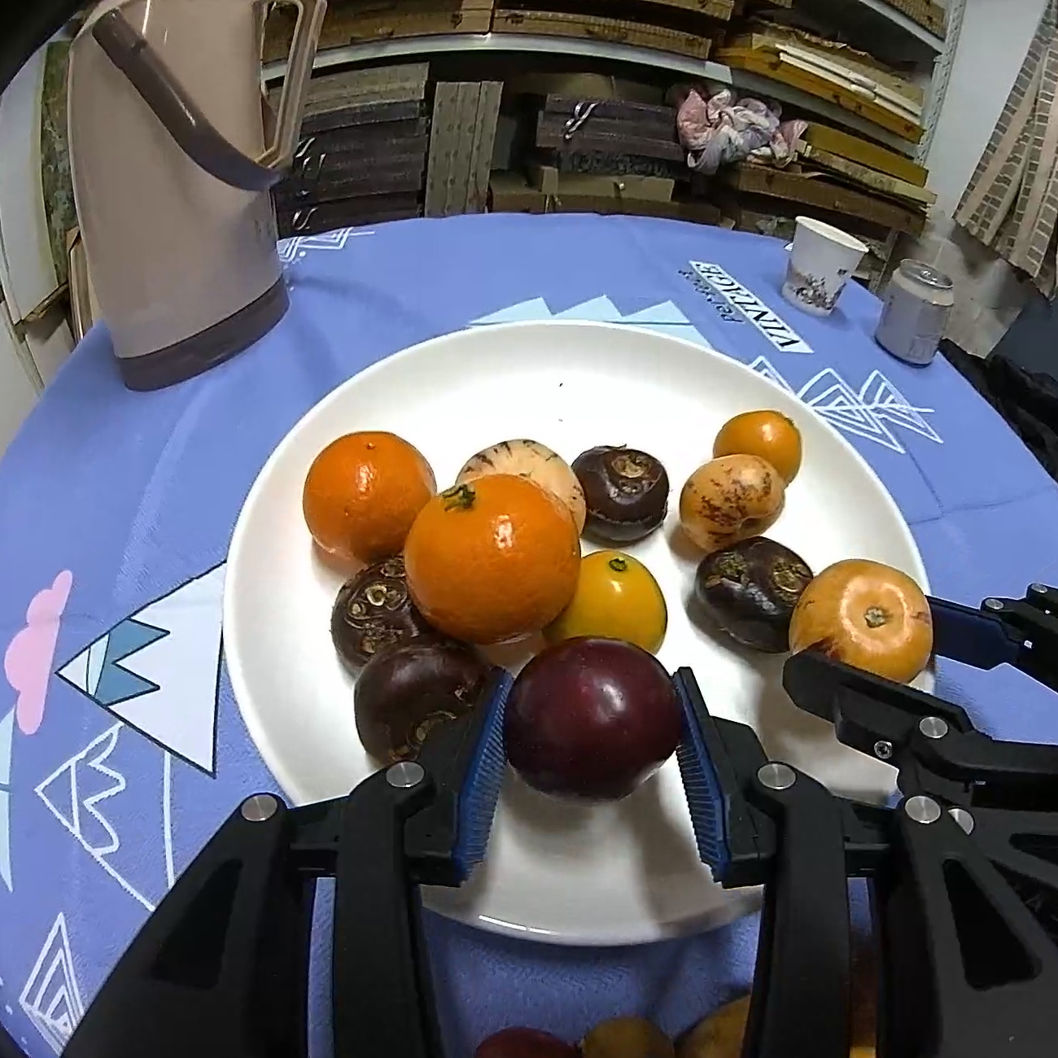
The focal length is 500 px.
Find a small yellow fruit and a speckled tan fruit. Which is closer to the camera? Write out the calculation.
Small yellow fruit: at (615, 598), depth ≈ 13.7 cm
Speckled tan fruit: at (730, 501), depth ≈ 16.9 cm
Comparison: 13.7 < 16.9
Answer: small yellow fruit
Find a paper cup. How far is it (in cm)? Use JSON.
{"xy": [823, 265], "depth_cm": 36.4}
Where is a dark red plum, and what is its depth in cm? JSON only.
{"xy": [592, 717], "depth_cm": 9.6}
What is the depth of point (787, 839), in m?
0.061
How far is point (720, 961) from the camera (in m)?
0.111
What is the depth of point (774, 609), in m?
0.157
